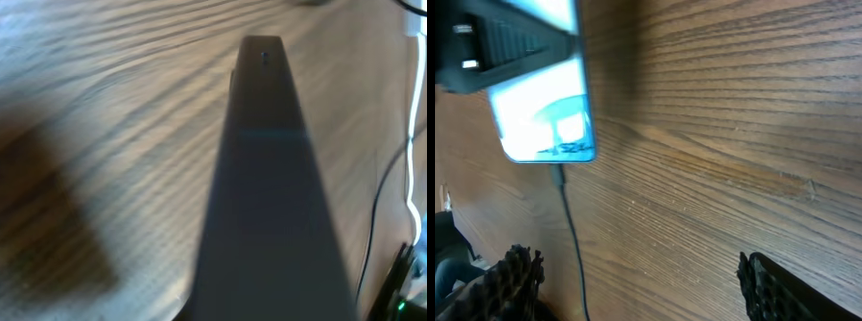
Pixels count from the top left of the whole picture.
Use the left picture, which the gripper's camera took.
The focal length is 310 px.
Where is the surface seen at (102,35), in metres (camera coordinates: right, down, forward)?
(-0.046, -0.052, 0.134)

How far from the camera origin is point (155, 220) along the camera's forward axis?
6.62 inches

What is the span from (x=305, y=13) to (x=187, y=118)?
0.138m

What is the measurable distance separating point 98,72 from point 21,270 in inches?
3.33

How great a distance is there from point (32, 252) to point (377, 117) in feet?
1.264

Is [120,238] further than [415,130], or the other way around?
[415,130]

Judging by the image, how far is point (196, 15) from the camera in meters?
0.164

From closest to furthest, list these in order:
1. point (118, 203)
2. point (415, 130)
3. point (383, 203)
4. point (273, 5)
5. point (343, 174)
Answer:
point (118, 203)
point (273, 5)
point (343, 174)
point (383, 203)
point (415, 130)

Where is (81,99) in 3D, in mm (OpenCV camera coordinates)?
(-54, -25, 132)

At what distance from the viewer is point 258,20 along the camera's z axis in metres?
0.198

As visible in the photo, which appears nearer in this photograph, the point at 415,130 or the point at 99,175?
the point at 99,175

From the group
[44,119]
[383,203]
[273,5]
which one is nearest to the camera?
[44,119]

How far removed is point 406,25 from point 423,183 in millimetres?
395

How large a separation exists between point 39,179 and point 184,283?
0.344 feet

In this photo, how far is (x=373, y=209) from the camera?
42.5 centimetres

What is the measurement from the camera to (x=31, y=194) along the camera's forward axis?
126 millimetres

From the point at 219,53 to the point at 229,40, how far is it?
0.011 m

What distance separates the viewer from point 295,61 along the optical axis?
0.767 feet

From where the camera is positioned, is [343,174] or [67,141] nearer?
[67,141]

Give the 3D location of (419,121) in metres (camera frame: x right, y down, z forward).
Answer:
(0.376, -0.071, 0.536)

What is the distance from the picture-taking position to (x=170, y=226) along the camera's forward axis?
17.5 centimetres

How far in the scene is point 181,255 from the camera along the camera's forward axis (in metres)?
0.185

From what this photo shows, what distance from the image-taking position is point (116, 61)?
0.460 feet
